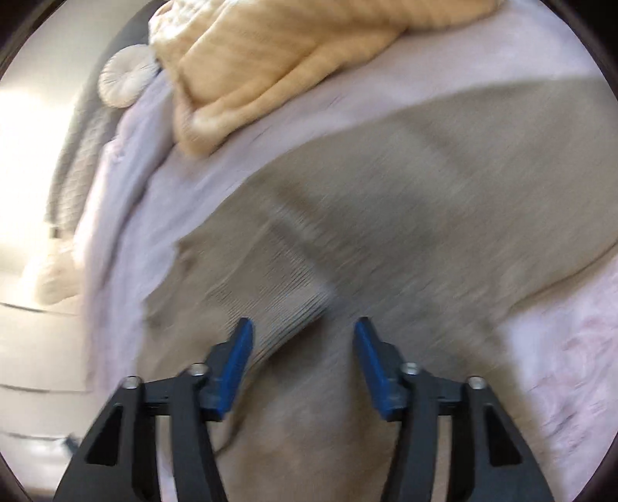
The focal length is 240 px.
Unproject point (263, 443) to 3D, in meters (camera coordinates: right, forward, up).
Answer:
(-0.034, 0.151, -0.145)

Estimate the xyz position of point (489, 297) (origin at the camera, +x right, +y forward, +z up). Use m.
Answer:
(0.100, 0.100, -0.018)

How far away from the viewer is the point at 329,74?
6.52 inches

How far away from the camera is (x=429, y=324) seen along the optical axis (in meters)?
0.11

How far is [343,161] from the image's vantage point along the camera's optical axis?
0.16 m

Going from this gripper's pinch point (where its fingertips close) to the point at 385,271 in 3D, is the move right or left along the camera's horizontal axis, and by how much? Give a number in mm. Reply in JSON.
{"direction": "right", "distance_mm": 45}

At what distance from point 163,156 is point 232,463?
48.8 cm

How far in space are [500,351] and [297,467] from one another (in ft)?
0.52

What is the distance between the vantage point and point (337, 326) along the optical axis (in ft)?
0.46

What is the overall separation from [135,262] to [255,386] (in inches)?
14.33

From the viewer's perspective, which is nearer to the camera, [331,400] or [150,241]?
[331,400]

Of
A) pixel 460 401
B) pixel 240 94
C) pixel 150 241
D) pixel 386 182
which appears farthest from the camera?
pixel 150 241

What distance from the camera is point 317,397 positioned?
13.8cm

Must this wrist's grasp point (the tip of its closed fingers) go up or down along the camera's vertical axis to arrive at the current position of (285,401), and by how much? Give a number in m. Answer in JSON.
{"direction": "down", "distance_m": 0.060}

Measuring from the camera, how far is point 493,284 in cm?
10.1

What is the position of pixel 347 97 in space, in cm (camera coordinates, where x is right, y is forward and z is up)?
(3.6, 16.6, 14.3)

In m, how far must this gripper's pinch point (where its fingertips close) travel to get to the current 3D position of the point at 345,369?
0.04

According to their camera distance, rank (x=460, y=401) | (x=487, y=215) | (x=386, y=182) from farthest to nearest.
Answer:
(x=386, y=182) > (x=487, y=215) > (x=460, y=401)

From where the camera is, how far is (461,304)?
10.8cm

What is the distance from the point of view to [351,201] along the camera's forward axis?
0.486 feet

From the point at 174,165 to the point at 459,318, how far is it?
44.4 cm

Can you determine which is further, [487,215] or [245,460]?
[245,460]

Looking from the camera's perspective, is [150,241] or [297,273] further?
[150,241]

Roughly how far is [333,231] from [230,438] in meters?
0.20

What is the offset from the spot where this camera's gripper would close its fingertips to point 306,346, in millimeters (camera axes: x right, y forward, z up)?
(-1, 20, -17)

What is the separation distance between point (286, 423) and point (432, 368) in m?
0.11

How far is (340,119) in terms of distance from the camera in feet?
0.55
